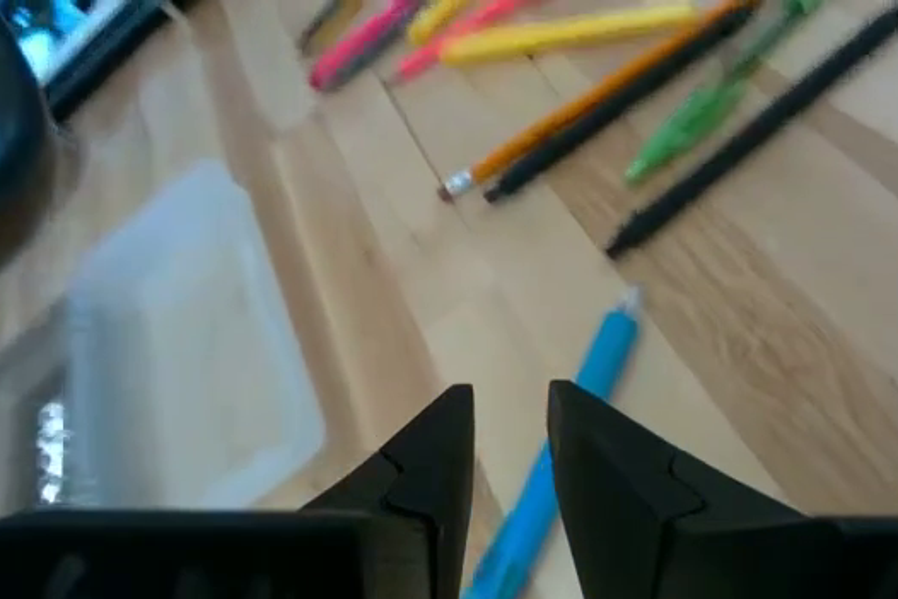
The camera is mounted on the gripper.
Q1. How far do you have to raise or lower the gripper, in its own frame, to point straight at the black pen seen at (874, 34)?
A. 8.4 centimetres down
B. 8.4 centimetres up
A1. B

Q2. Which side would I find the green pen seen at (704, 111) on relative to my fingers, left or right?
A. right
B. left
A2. A

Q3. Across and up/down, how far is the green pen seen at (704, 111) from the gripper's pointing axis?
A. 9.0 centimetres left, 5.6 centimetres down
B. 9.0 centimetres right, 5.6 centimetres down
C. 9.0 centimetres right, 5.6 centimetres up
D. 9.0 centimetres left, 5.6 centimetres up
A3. C

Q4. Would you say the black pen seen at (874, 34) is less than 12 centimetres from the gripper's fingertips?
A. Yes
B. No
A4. B

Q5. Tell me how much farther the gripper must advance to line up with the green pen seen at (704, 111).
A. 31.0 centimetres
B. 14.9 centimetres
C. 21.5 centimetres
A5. B

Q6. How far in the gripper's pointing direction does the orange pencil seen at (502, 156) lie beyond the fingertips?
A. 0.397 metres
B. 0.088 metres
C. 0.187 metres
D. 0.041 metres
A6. C

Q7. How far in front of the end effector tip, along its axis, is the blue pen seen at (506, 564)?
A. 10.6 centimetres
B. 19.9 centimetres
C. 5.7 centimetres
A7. C

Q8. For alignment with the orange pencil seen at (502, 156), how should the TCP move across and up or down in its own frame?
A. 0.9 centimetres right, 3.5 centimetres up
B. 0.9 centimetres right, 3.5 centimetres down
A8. A

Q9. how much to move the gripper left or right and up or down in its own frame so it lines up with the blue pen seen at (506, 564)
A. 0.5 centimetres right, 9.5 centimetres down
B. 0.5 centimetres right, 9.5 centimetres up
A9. A

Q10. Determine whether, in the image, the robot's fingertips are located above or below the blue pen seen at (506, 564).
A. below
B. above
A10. B

